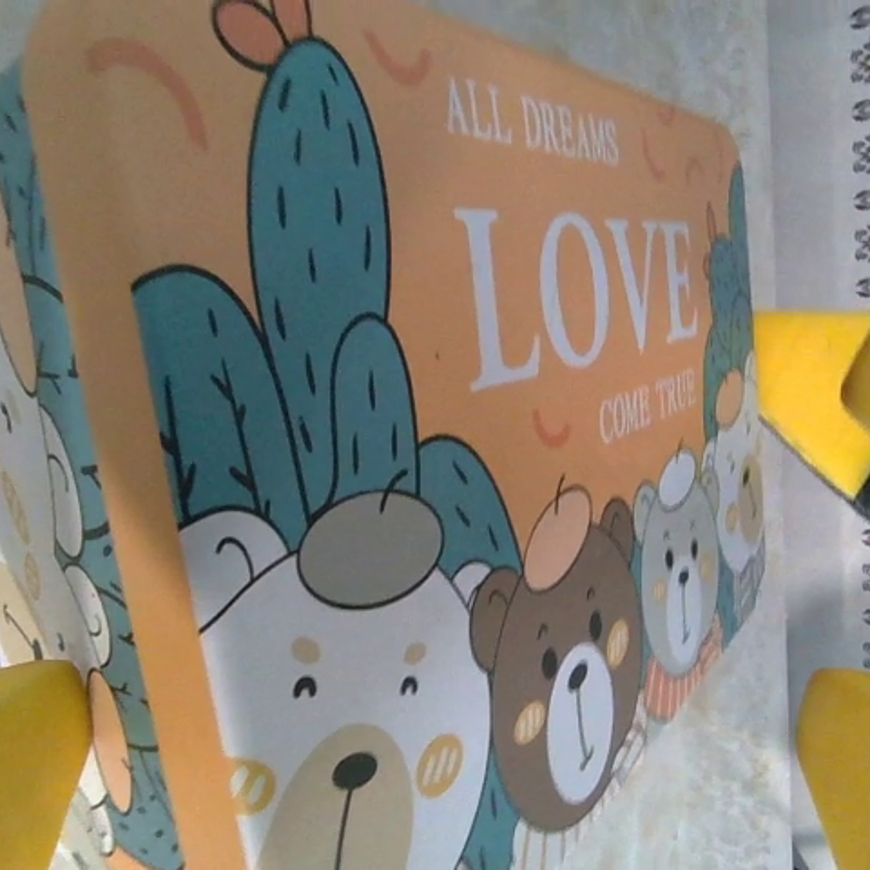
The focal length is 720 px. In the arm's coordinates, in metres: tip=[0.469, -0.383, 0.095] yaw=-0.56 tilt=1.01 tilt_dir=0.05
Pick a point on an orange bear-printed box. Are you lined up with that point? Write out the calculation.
Orange bear-printed box: pixel (334, 316)
Going straight down, the gripper lands at: (443, 701)
Offset right in the image ≈ -0.024 m
Offset up in the image ≈ 0.046 m
Image right, in the arm's axes = (cos(yaw), sin(yaw)) = (cos(-0.56), sin(-0.56)) = (0.847, -0.531)
Image up, in the arm's axes = (-sin(yaw), cos(yaw)) = (0.531, 0.847)
Move = offset right × image right + offset up × image up = -0.024 × (0.847, -0.531) + 0.046 × (0.531, 0.847) = (0.004, 0.052) m
New position = tip + move = (0.469, -0.383) + (0.004, 0.052) = (0.473, -0.331) m
Distance to move = √(0.004² + 0.052²) = 0.052 m
Lined up (within 0.02 m)? 0.052 ≥ 0.02, so no
